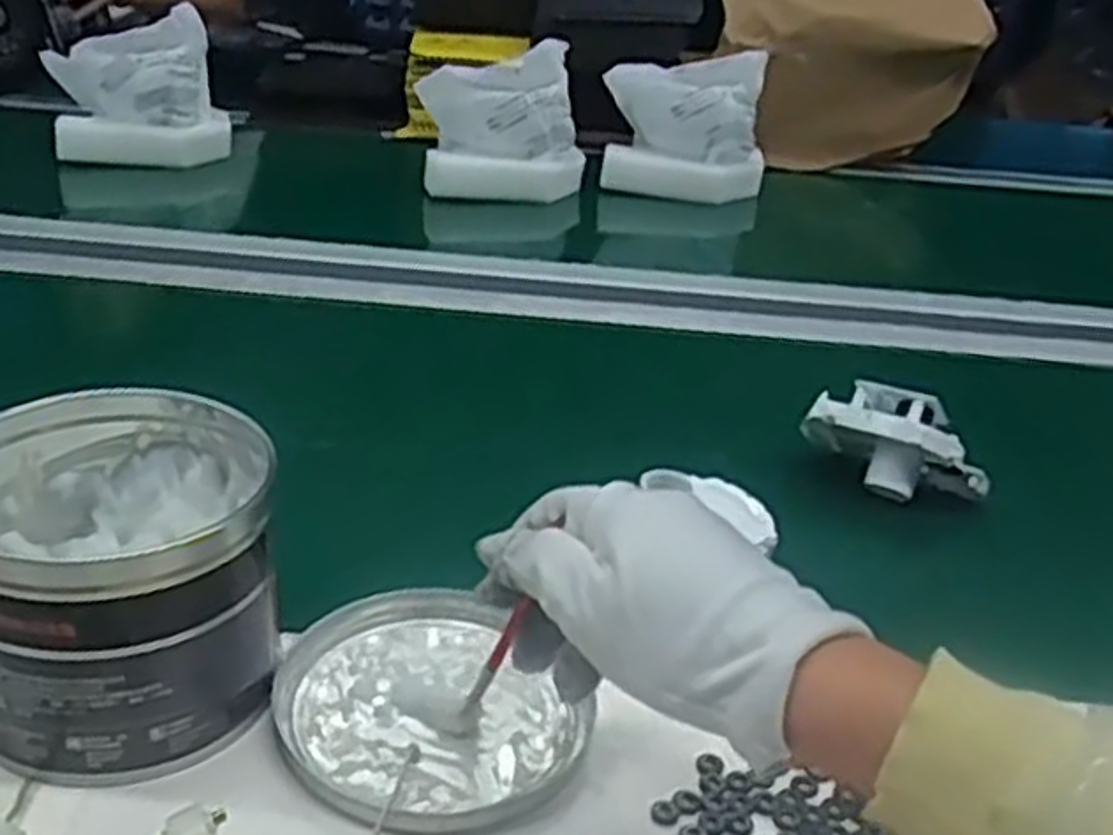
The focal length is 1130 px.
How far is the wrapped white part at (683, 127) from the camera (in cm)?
118.8
